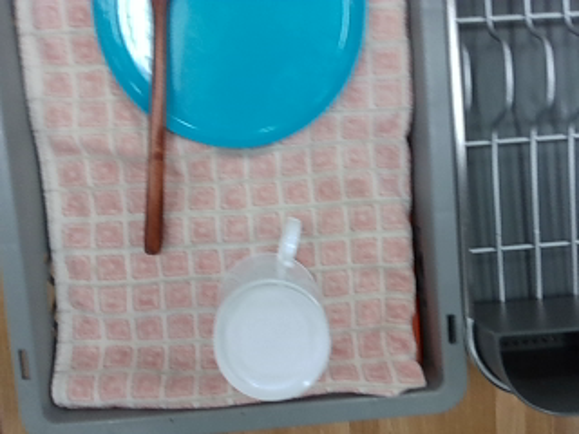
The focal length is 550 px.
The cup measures 6.2 centimetres across.
